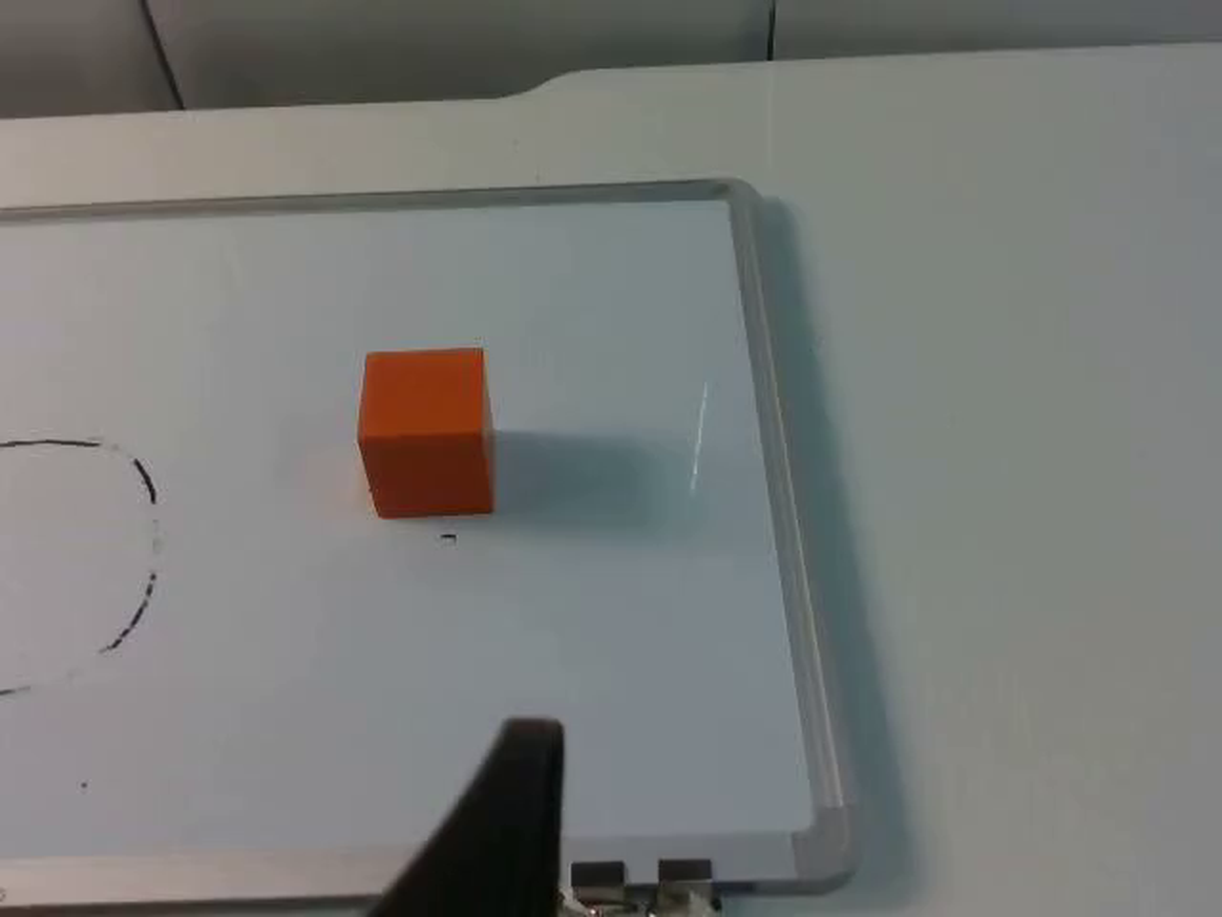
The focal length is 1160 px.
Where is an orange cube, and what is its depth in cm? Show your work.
Position in the image: (426, 415)
Endpoints: (421, 352), (428, 515)
Size in the image = √((428 − 421)² + (515 − 352)²) = 163 px
Physical size ≈ 6.7 cm
Depth = focal length × physical size ÷ size in the image = 1160 × 6.7 ÷ 163 = 47.7 cm
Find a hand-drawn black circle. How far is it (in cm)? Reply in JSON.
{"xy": [142, 600], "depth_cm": 46.2}
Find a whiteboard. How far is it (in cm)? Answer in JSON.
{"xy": [249, 663], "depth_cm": 44.3}
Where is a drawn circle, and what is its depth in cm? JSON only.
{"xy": [79, 497], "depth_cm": 49.8}
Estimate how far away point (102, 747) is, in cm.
42.3
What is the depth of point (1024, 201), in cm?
62.5
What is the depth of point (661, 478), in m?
0.498
